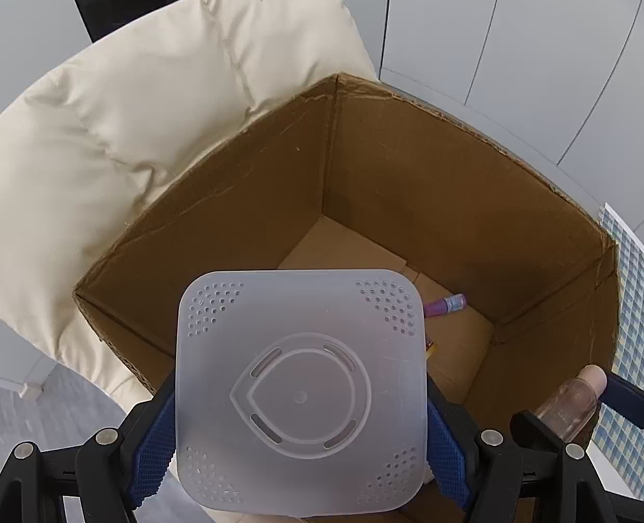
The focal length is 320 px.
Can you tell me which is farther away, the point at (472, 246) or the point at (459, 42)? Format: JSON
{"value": "point at (459, 42)"}
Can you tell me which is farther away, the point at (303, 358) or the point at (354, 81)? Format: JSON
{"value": "point at (354, 81)"}
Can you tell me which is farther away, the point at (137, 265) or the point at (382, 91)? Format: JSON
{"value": "point at (382, 91)"}
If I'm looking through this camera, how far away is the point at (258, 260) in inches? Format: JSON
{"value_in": 13.2}
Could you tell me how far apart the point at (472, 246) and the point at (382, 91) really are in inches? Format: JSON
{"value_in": 6.9}
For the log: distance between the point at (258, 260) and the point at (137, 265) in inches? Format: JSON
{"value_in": 6.6}
